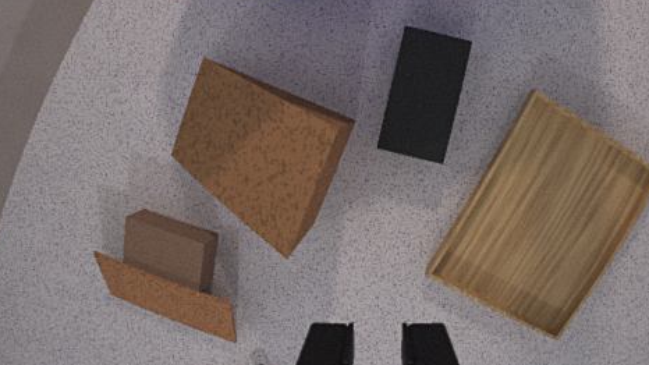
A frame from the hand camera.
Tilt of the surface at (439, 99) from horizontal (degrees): 0 degrees
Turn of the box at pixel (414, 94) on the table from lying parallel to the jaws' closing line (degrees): 77 degrees
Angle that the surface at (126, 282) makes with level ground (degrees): 29 degrees
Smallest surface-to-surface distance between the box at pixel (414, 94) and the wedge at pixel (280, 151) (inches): 1.0 in
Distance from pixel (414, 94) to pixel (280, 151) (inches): 4.6 in
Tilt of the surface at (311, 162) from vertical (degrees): 58 degrees
